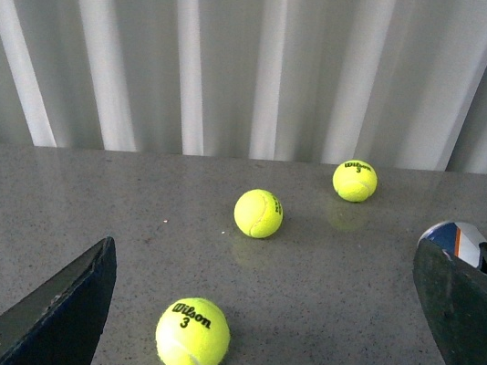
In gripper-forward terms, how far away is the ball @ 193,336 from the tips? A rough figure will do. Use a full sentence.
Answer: Projected onto the approach axis, the distance from the fingertips to the ball @ 193,336 comes to 125 mm.
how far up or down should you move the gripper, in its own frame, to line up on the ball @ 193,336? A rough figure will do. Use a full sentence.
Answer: The up/down move of the end effector in its own frame that lines it up with the ball @ 193,336 is 206 mm down.
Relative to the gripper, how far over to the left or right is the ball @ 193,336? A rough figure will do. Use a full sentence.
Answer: The side offset from the fingertips to the ball @ 193,336 works out to 39 mm left.
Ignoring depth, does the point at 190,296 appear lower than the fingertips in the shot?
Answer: Yes.
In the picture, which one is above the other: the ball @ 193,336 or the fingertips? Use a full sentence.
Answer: The fingertips appear above the ball @ 193,336 in the picture.
